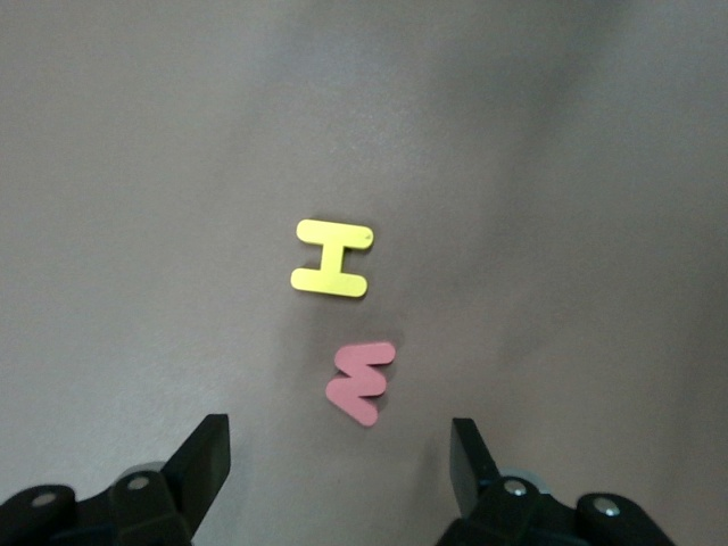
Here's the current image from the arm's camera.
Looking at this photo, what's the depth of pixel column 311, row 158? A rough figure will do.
0.19 m
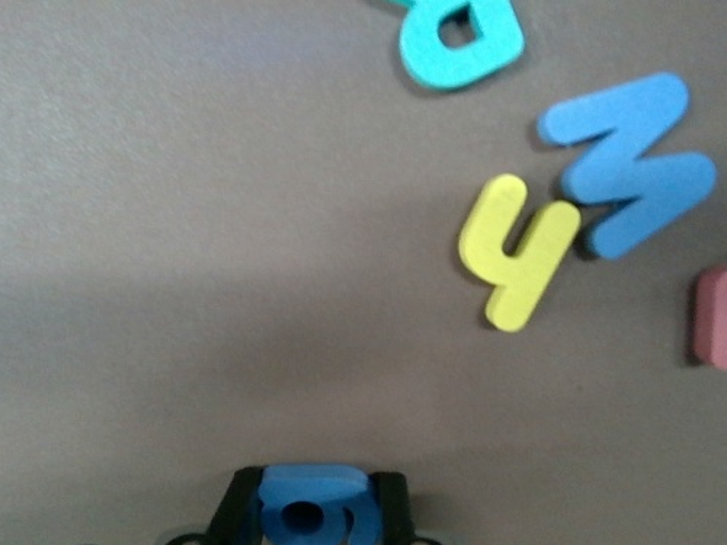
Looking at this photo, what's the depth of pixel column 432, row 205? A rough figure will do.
0.14 m
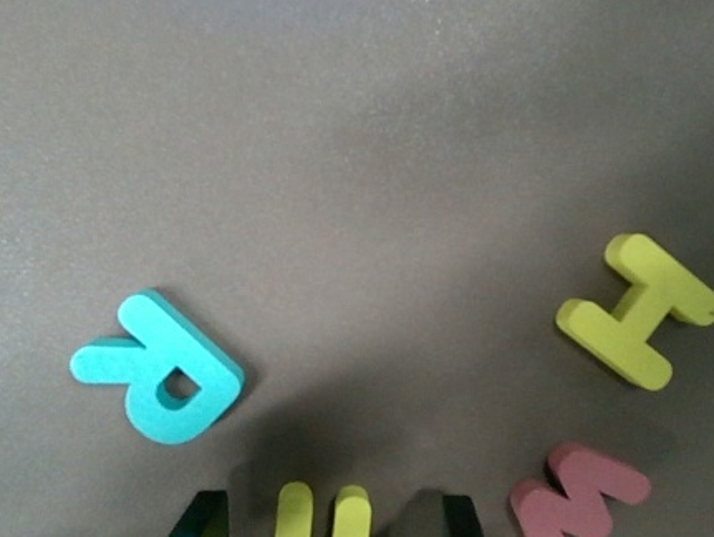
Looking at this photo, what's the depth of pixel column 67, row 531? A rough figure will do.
0.16 m
